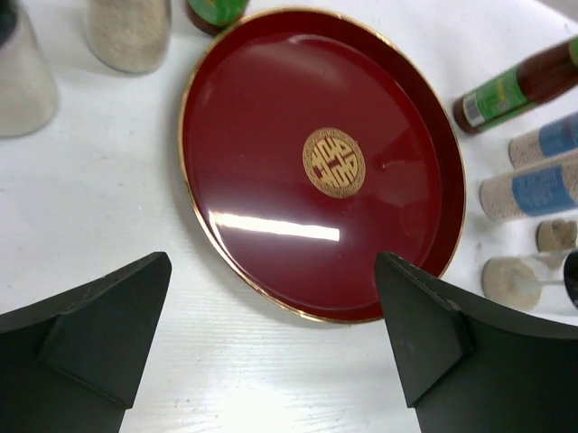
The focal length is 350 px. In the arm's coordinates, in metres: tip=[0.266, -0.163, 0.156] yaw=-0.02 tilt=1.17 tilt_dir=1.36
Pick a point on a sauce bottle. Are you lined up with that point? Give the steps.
Sauce bottle: pixel (546, 74)
Spot straight below the gripper: (199, 284)
Gap right in the image: about 0.298 m
Gap up in the image: about 0.201 m
Image right, in the arm's axes = (cos(yaw), sin(yaw)) = (cos(-0.02), sin(-0.02)) = (1.000, -0.020)
Image up, in the arm's axes = (-sin(yaw), cos(yaw)) = (0.020, 1.000)
Move = gap right * image right + gap up * image up = 0.298 * (1.000, -0.020) + 0.201 * (0.020, 1.000) = (0.302, 0.195) m
Goal = tip + move = (0.266, -0.163) + (0.302, 0.195) = (0.568, 0.032) m
Length of the move = sqrt(0.302^2 + 0.195^2) = 0.359 m
Lined up (within 0.02 m)? 0.359 >= 0.02, so no
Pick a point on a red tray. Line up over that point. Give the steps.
Red tray: pixel (321, 160)
Spot straight below the gripper: (199, 284)
Gap right in the image: about 0.108 m
Gap up in the image: about 0.120 m
Image right, in the arm's axes = (cos(yaw), sin(yaw)) = (cos(-0.02), sin(-0.02)) = (1.000, -0.020)
Image up, in the arm's axes = (-sin(yaw), cos(yaw)) = (0.020, 1.000)
Move = gap right * image right + gap up * image up = 0.108 * (1.000, -0.020) + 0.120 * (0.020, 1.000) = (0.110, 0.118) m
Goal = tip + move = (0.266, -0.163) + (0.110, 0.118) = (0.376, -0.045) m
Length of the move = sqrt(0.110^2 + 0.118^2) = 0.161 m
Lined up before the move (within 0.02 m)? 0.161 >= 0.02, so no
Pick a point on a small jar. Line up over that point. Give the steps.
Small jar: pixel (129, 31)
Spot straight below the gripper: (199, 284)
Gap right in the image: about -0.070 m
Gap up in the image: about 0.170 m
Image right, in the arm's axes = (cos(yaw), sin(yaw)) = (cos(-0.02), sin(-0.02)) = (1.000, -0.020)
Image up, in the arm's axes = (-sin(yaw), cos(yaw)) = (0.020, 1.000)
Move = gap right * image right + gap up * image up = -0.070 * (1.000, -0.020) + 0.170 * (0.020, 1.000) = (-0.067, 0.171) m
Goal = tip + move = (0.266, -0.163) + (-0.067, 0.171) = (0.199, 0.008) m
Length of the move = sqrt((-0.067)^2 + 0.171^2) = 0.184 m
Lined up before the move (within 0.02 m)? 0.184 >= 0.02, so no
